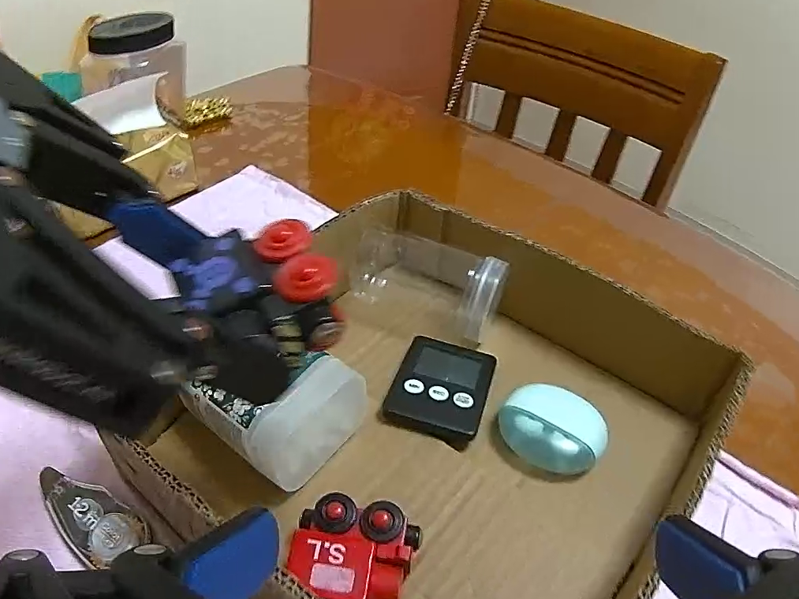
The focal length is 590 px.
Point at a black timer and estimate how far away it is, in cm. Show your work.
Location: (438, 392)
Endpoints: (396, 375), (484, 404)
Apparent span = √((484 - 396)² + (404 - 375)²) = 93 px
Actual span ≈ 5.2 cm
Depth = focal length × actual span / apparent span = 590 × 5.2 / 93 = 33.0 cm
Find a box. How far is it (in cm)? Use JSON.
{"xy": [535, 571], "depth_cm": 26.8}
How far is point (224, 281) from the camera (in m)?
0.172
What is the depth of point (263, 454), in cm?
25.0
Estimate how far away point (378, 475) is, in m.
0.295
